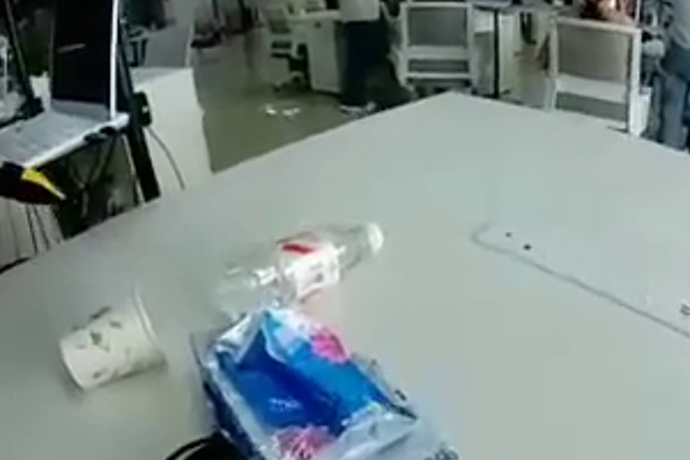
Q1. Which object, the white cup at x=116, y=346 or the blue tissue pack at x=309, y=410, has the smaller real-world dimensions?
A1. the white cup

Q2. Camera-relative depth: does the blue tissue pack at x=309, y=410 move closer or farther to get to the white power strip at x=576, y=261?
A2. farther

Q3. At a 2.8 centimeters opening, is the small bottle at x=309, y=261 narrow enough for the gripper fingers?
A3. nope

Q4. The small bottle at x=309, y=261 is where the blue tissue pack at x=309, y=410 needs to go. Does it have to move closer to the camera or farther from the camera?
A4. farther

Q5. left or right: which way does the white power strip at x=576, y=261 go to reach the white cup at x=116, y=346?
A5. left

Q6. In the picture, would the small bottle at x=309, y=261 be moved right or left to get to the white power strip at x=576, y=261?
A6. right

